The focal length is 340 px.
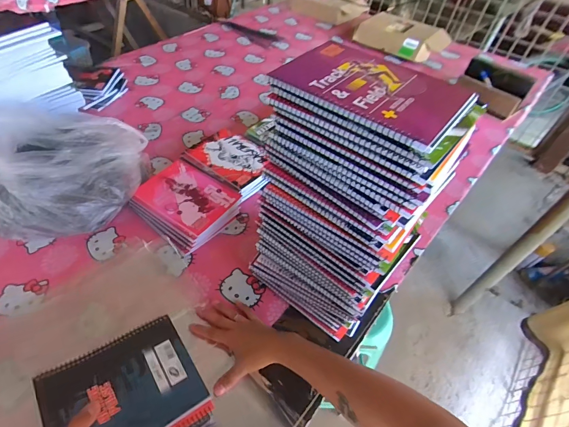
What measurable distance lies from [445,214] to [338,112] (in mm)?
614

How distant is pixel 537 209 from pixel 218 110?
1767mm

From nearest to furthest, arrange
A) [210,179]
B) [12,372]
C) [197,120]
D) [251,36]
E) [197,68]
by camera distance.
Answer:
[12,372] < [210,179] < [197,120] < [197,68] < [251,36]

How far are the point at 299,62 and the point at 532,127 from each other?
5.641 ft

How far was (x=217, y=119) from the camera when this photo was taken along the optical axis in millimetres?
1029

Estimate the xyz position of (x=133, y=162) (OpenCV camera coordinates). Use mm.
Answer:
(-329, -110, 704)

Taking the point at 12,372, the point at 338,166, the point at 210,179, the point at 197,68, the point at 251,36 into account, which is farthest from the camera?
the point at 251,36

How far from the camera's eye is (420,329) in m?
1.660

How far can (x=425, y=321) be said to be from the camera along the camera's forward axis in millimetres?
1702

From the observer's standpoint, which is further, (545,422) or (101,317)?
(545,422)

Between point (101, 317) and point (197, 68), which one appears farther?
point (197, 68)

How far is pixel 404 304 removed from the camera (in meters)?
1.679

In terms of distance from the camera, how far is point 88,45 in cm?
211.0

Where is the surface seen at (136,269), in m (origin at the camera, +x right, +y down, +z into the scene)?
(-0.293, 0.110, 0.641)

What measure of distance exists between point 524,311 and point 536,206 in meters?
0.575

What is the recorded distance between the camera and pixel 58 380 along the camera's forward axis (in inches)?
17.05

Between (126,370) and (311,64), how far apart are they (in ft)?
1.592

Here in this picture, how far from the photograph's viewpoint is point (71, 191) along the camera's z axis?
0.610 m

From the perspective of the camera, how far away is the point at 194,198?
0.728 m

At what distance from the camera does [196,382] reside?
0.474m

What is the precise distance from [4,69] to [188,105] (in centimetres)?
50.8

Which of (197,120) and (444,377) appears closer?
(197,120)

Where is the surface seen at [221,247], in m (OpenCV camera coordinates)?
(-0.135, 0.072, 0.711)
